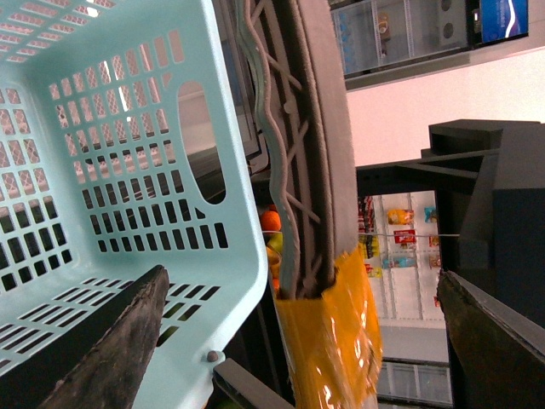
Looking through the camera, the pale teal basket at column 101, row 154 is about 0.324 m away.
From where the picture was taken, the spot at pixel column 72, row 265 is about 0.340 m away.
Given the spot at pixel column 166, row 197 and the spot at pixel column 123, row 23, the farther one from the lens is the spot at pixel column 166, row 197.
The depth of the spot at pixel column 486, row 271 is 0.327 m.
